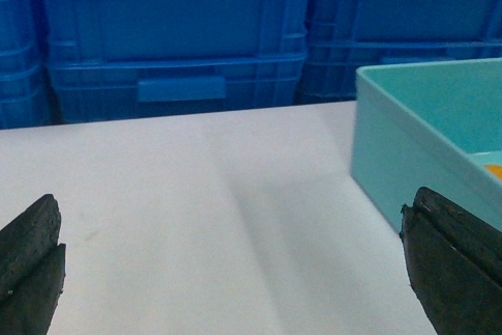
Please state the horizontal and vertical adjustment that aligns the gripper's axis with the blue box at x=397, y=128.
Move 13.4 cm right and 8.9 cm down.

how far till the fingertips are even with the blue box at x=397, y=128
Around 17.8 cm to go.

